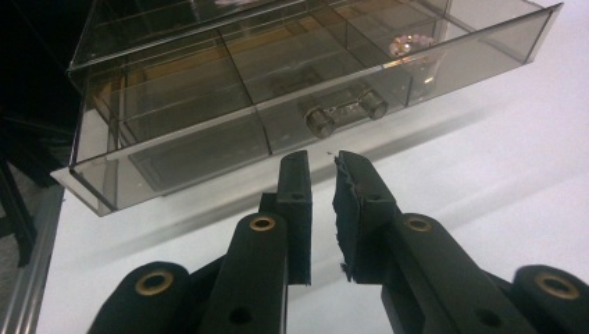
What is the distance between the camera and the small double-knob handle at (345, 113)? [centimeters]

It's about 13.1 centimeters away.

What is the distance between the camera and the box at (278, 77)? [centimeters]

It's about 19.9 centimeters away.

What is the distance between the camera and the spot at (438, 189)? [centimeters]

It's about 19.6 centimeters away.

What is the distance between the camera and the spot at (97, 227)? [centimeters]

It's about 21.6 centimeters away.

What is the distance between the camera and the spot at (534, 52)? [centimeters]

It's about 15.7 centimeters away.

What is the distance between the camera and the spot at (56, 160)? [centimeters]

It's about 115.3 centimeters away.

